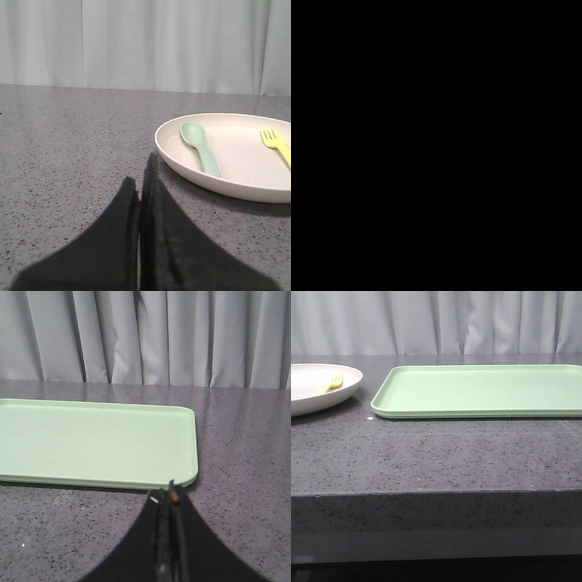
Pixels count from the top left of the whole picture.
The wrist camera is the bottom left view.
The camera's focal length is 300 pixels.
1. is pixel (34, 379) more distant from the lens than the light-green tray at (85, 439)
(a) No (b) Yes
(b)
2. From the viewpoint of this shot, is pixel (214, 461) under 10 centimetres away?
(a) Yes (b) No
(b)
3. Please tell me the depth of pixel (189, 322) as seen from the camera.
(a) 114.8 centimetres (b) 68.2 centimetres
(b)
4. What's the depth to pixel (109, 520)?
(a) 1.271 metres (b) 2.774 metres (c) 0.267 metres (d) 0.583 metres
(c)
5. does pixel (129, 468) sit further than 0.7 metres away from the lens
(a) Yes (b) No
(b)
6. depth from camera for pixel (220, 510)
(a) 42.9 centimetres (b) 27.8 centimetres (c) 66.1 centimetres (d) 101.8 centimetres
(b)
